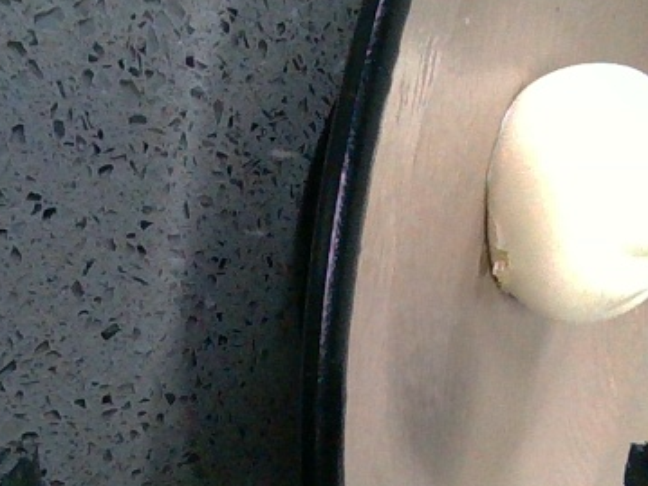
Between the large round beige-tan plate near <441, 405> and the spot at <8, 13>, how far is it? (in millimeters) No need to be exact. I'd say 118 mm.
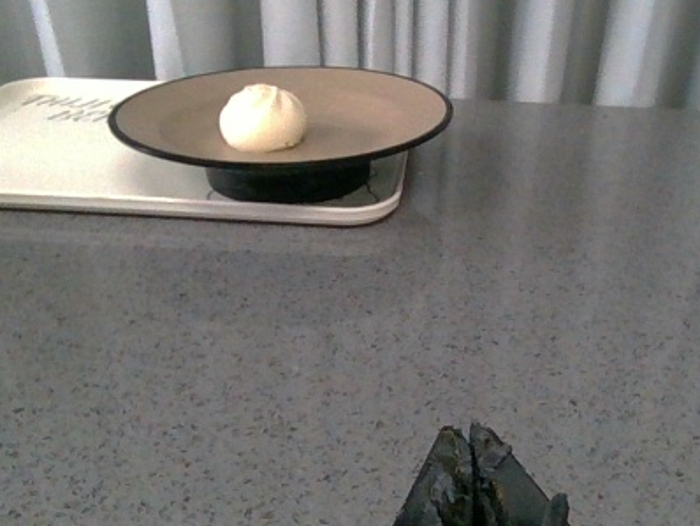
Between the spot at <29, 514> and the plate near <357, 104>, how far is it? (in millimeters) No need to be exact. I'd say 390 mm.
